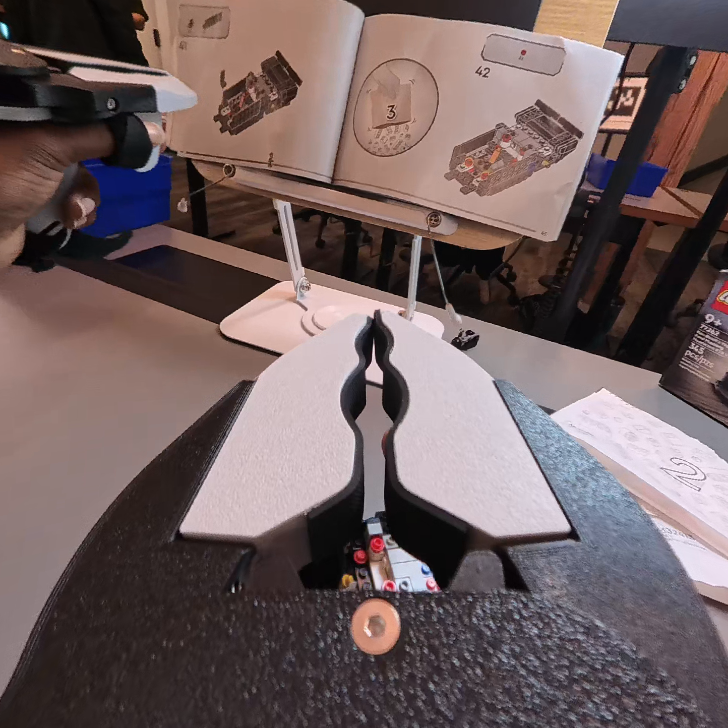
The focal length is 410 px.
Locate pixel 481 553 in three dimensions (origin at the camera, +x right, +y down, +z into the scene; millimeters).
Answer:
(18, 28, 62)

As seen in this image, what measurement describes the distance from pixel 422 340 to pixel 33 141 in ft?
0.792

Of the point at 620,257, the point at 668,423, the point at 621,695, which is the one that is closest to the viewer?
the point at 621,695

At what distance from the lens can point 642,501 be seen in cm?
29.6

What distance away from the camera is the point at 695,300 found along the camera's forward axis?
252.1cm

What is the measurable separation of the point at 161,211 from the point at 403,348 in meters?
0.712

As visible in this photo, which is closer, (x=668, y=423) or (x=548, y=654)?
(x=548, y=654)

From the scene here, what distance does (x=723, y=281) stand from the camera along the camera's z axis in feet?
1.179

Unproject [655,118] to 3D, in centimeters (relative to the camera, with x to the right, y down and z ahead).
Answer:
(29.3, -24.7, 38.7)

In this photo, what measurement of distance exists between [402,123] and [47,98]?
0.213 metres

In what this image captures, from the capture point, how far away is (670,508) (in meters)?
0.280

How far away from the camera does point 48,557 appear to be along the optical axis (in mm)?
231

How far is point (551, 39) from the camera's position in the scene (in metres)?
0.254

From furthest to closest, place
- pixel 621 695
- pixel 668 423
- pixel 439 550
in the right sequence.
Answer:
pixel 668 423 → pixel 439 550 → pixel 621 695

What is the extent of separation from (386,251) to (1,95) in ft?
6.409

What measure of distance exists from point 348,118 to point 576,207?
1.310 metres

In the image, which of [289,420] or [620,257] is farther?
[620,257]

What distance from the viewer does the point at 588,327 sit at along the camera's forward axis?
186.9 centimetres

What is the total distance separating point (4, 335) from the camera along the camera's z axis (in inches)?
15.17

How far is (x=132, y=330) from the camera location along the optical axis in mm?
416

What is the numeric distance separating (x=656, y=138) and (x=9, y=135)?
2.506 meters

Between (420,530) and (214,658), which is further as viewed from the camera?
(420,530)

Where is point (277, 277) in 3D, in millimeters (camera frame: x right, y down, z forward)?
(-120, -122, 562)
